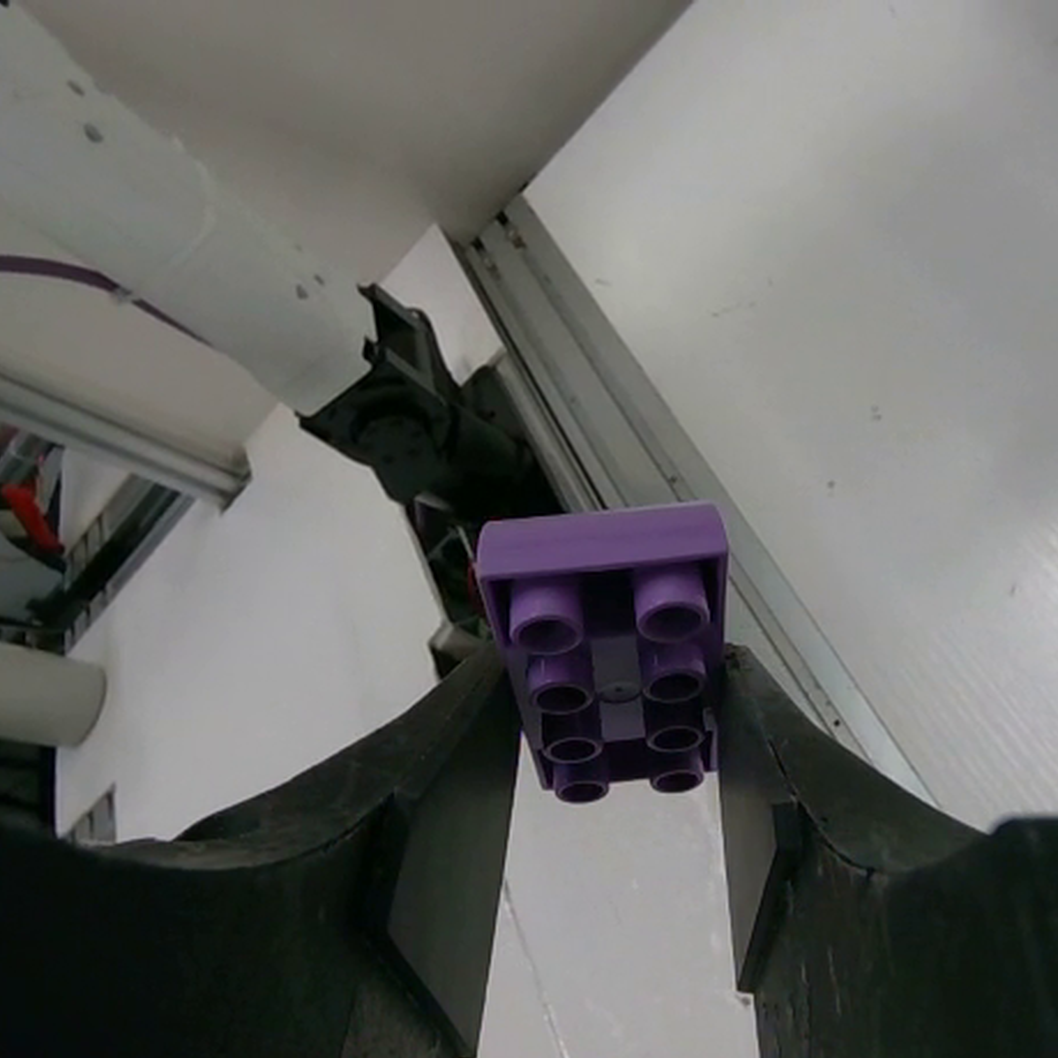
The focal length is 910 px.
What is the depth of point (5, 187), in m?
0.335
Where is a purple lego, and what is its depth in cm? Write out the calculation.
Pixel: (605, 605)
Endpoints: (507, 665), (723, 644)
Size in pixels = √((723 - 507)² + (665 - 644)²) = 217 px
Real size ≈ 3.0 cm
Depth = focal length · real size / size in pixels = 910 · 3.0 / 217 = 12.6 cm
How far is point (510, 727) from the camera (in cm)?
13.2
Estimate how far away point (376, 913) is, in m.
0.071
